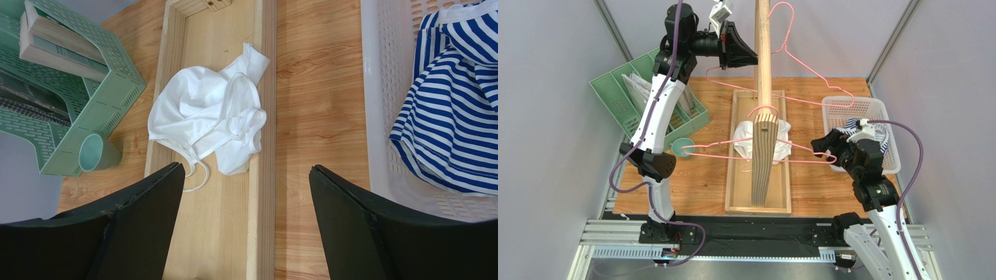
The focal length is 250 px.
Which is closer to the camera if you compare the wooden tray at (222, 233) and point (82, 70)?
wooden tray at (222, 233)
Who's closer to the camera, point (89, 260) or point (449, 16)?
point (89, 260)
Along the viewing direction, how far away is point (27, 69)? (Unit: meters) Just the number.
0.587
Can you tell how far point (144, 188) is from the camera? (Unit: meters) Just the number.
0.103
